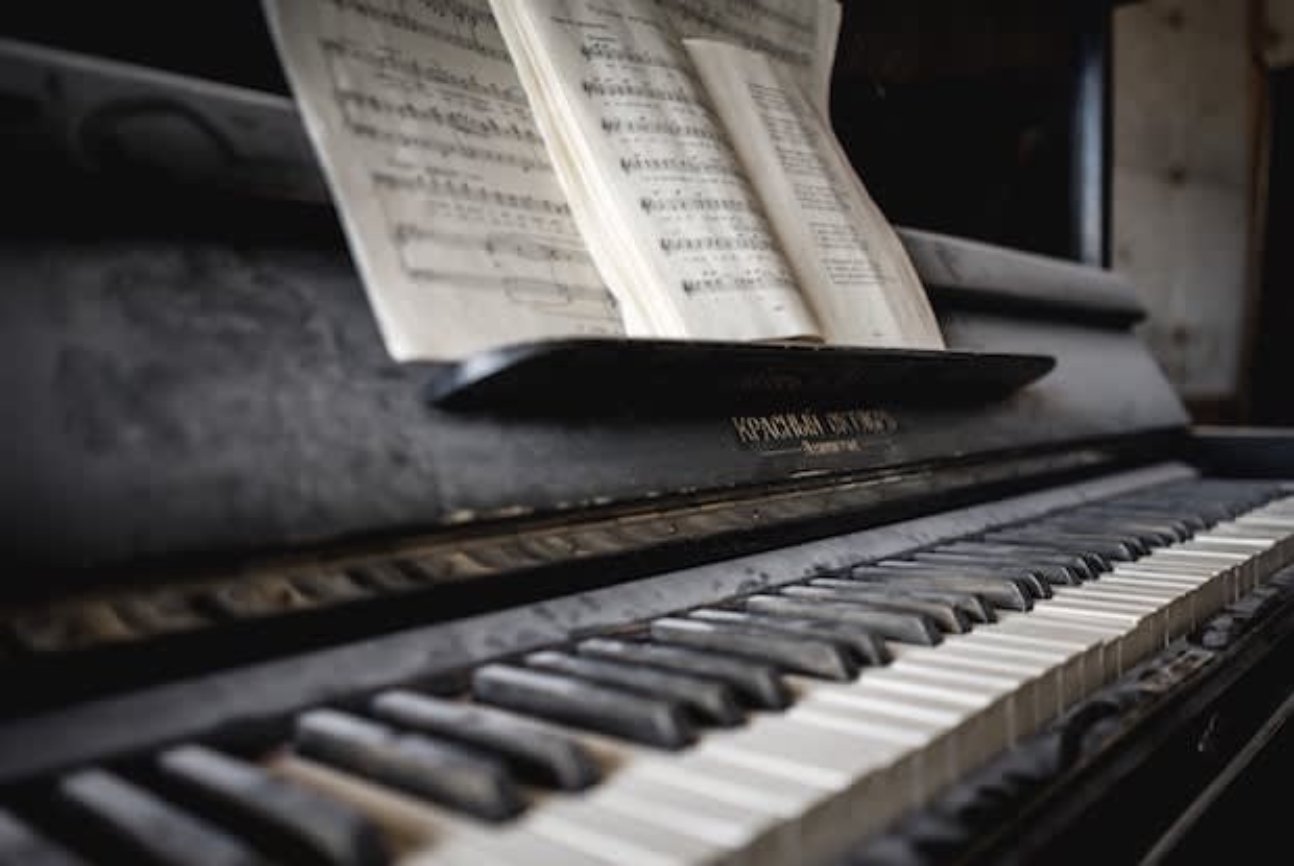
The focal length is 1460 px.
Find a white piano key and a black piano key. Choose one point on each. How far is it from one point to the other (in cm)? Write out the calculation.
White piano key: at (892, 731), depth ~ 45.7 cm
Black piano key: at (493, 735), depth ~ 44.2 cm
Difference in the image plane ~ 12.3 cm
Depth difference = 45.7 - 44.2 = 1.5 cm
Straight-line distance = sqrt(difference in the image plane**2 + depth difference**2) = sqrt(12.3**2 + 1.5**2) = 12.4 cm
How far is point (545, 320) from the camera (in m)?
0.614
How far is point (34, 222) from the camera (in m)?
0.502
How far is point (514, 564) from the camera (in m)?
0.557
